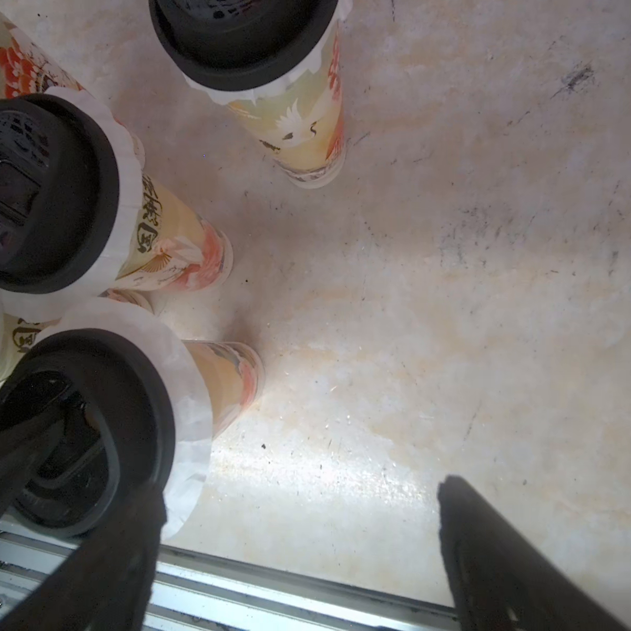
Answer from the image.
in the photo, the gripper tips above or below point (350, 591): above
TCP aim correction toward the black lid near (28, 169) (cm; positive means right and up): -12, 7
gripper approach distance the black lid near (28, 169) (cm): 10
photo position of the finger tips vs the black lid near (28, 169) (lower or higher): lower
